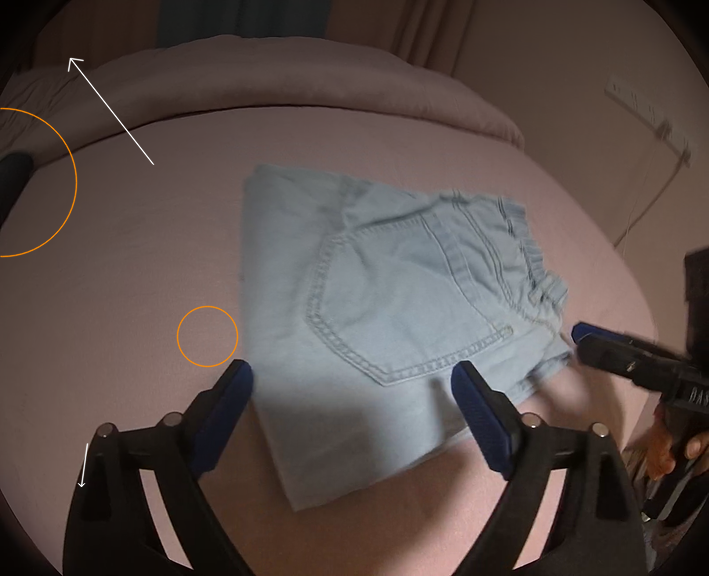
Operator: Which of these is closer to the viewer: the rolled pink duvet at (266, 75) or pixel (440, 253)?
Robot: Pixel (440, 253).
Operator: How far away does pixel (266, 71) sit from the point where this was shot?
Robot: 329 mm.
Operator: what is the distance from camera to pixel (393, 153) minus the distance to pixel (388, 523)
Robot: 225 mm.
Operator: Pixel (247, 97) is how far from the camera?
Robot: 337 mm.
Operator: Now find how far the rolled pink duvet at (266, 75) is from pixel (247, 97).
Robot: 51 mm.
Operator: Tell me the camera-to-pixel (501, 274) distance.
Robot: 181 mm.
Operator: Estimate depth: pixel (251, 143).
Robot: 273 mm.
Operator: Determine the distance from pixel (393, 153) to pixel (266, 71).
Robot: 277 mm.
